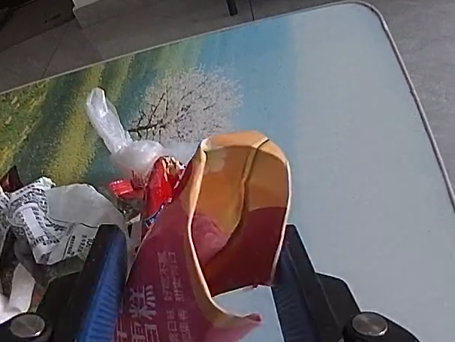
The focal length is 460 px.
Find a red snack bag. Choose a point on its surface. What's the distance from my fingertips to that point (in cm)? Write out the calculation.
Where the fingertips would meet: pixel (200, 249), depth ≈ 12.9 cm
Red snack bag: pixel (214, 240), depth ≈ 10.6 cm
Forward = object depth - fingertip depth = 10.6 - 12.9 = -2.3 cm
Right of the fingertips ≈ 0.3 cm
Down from the fingertips ≈ -0.9 cm
Total distance = sqrt(forward^2 + right^2 + down^2) = sqrt((-2.3)^2 + 0.3^2 + (-0.9)^2) = 2.5 cm
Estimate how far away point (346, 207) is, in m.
0.263
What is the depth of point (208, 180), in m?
0.112
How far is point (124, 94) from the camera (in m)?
0.441
